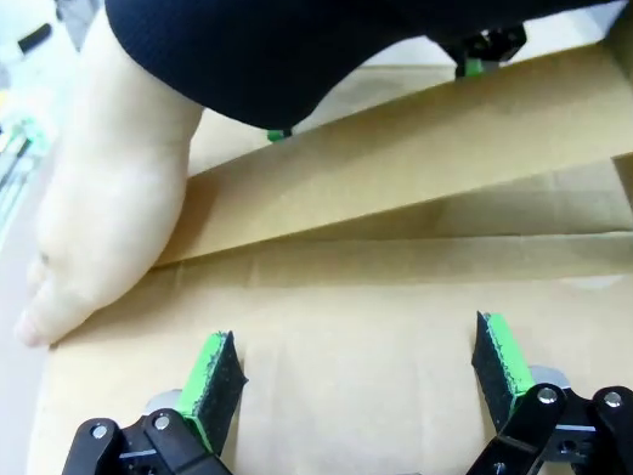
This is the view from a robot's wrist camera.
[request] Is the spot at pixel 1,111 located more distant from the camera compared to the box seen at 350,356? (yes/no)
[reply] yes
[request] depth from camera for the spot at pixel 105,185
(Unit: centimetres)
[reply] 14.6 cm
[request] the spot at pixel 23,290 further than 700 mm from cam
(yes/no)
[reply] no
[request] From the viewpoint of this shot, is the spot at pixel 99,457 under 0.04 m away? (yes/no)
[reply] no
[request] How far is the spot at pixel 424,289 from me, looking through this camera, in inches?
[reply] 6.7 in
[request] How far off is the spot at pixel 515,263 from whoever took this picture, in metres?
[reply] 0.173 m
